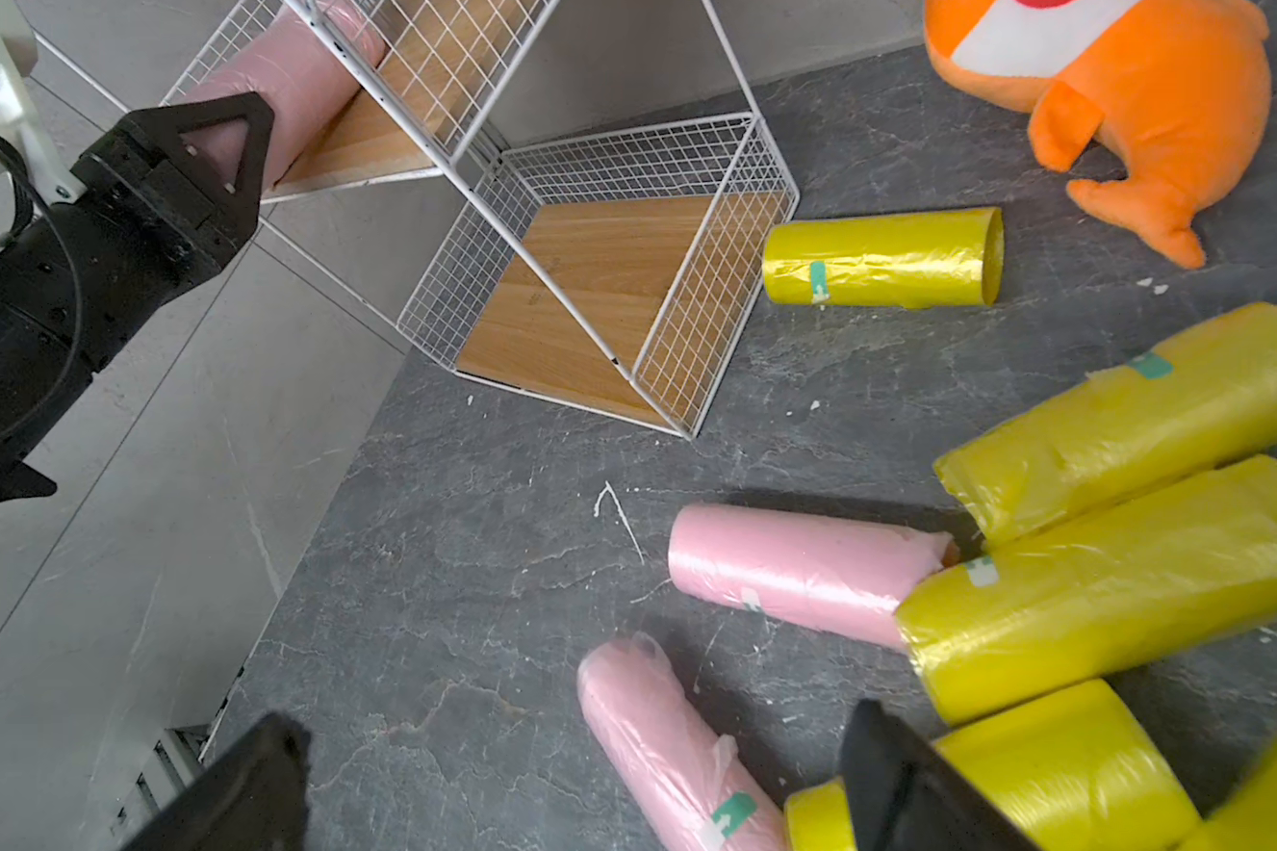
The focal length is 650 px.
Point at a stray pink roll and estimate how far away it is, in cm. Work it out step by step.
Position in the image: (715, 817)
Edges: (652, 826), (743, 767)
Span in the image = sqrt((743 - 652)**2 + (826 - 767)**2) = 108 px
Physical span ~ 4.9 cm
Depth = focal length * physical span / span in the image = 650 * 4.9 / 108 = 29.5 cm
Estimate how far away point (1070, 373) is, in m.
0.327
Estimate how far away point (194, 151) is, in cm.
30.4
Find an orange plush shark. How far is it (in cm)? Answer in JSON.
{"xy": [1081, 27], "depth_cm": 33.6}
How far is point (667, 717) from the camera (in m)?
0.316
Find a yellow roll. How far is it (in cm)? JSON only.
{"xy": [1248, 380], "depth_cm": 24.7}
